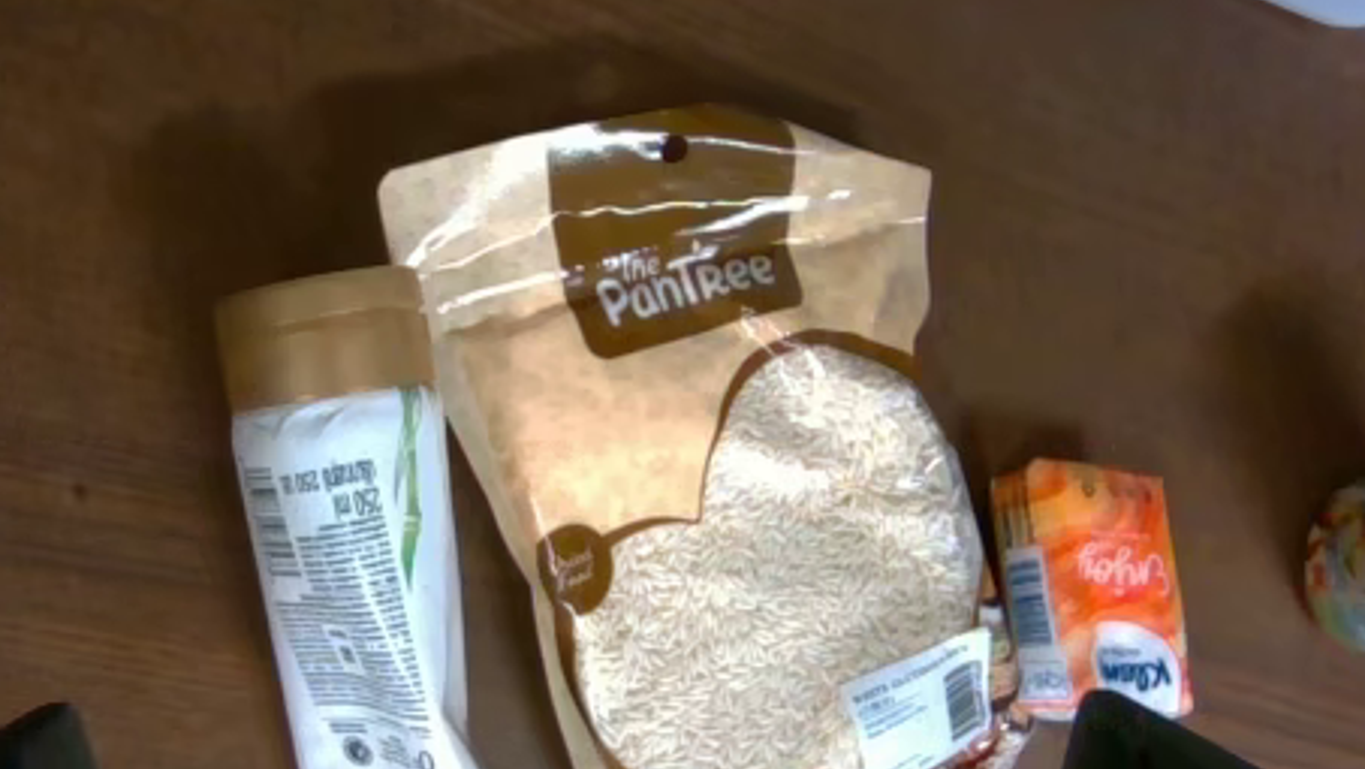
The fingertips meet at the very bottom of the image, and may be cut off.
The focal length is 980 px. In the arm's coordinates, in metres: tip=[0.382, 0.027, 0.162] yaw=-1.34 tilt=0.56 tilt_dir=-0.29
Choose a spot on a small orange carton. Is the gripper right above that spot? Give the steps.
Small orange carton: pixel (1092, 586)
Where the gripper would land: (410, 575)
Offset right in the image ≈ 0.205 m
Offset up in the image ≈ -0.013 m
Image right, in the arm's axes = (cos(yaw), sin(yaw)) = (cos(-1.34), sin(-1.34)) = (0.229, -0.973)
Image up, in the arm's axes = (-sin(yaw), cos(yaw)) = (0.973, 0.229)
Move = offset right · image right + offset up · image up = 0.205 · (0.229, -0.973) + (-0.013) · (0.973, 0.229) = (0.034, -0.202) m
New position = tip + move = (0.382, 0.027) + (0.034, -0.202) = (0.416, -0.175) m
Distance to move = √(0.034² + (-0.202)²) = 0.205 m
Lined up (within 0.02 m)? 0.205 ≥ 0.02, so no
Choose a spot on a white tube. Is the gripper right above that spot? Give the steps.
White tube: pixel (360, 677)
Where the gripper would land: (410, 575)
Offset right in the image ≈ -0.010 m
Offset up in the image ≈ -0.023 m
Image right, in the arm's axes = (cos(yaw), sin(yaw)) = (cos(-1.34), sin(-1.34)) = (0.229, -0.973)
Image up, in the arm's axes = (-sin(yaw), cos(yaw)) = (0.973, 0.229)
Move = offset right · image right + offset up · image up = -0.010 · (0.229, -0.973) + (-0.023) · (0.973, 0.229) = (-0.025, 0.004) m
New position = tip + move = (0.382, 0.027) + (-0.025, 0.004) = (0.357, 0.031) m
Distance to move = √((-0.025)² + 0.004²) = 0.025 m
Lined up (within 0.02 m)? 0.025 ≥ 0.02, so no
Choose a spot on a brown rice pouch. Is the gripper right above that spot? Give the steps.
Brown rice pouch: pixel (736, 556)
Where the gripper would land: (410, 575)
Offset right in the image ≈ 0.095 m
Offset up in the image ≈ -0.003 m
Image right, in the arm's axes = (cos(yaw), sin(yaw)) = (cos(-1.34), sin(-1.34)) = (0.229, -0.973)
Image up, in the arm's axes = (-sin(yaw), cos(yaw)) = (0.973, 0.229)
Move = offset right · image right + offset up · image up = 0.095 · (0.229, -0.973) + (-0.003) · (0.973, 0.229) = (0.019, -0.093) m
New position = tip + move = (0.382, 0.027) + (0.019, -0.093) = (0.401, -0.066) m
Distance to move = √(0.019² + (-0.093)²) = 0.095 m
Lined up (within 0.02 m)? 0.095 ≥ 0.02, so no
